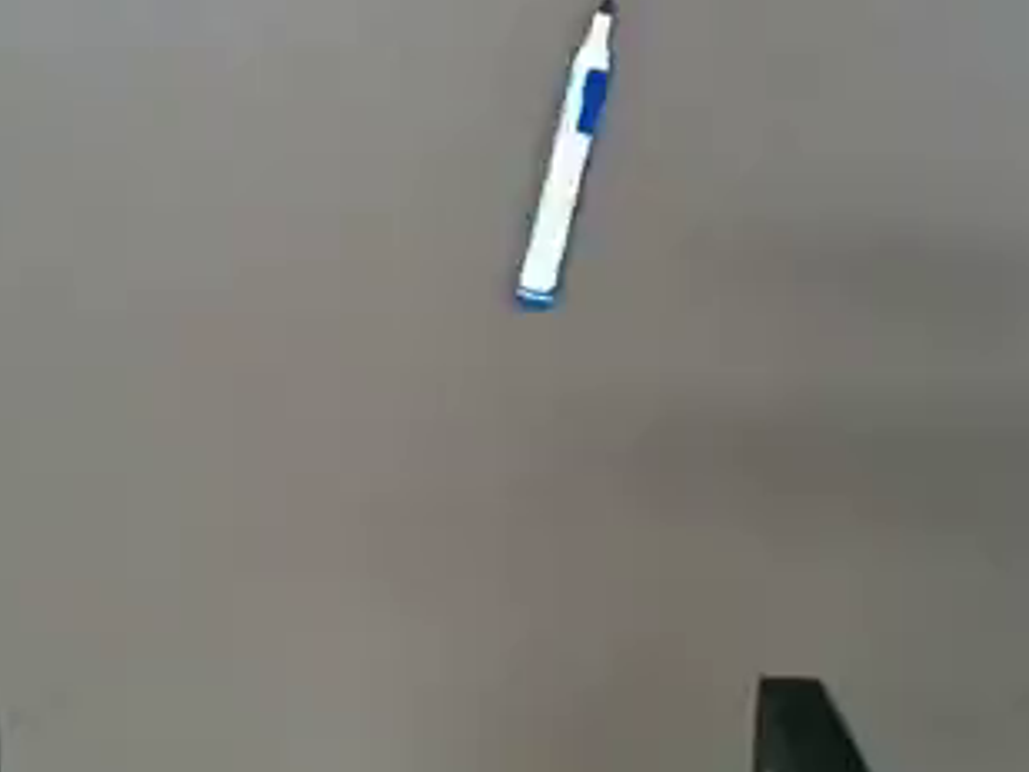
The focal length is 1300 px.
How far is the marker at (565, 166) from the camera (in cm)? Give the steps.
Actual size ≈ 13.7 cm
Opposite edges: (532, 308), (606, 1)
Apparent size = sqrt((606 - 532)^2 + (308 - 1)^2) = 316 px
Distance = focal length * actual size / apparent size = 1300 * 13.7 / 316 = 56.4 cm
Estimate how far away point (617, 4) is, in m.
0.56
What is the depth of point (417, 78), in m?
0.57
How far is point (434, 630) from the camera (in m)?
0.61
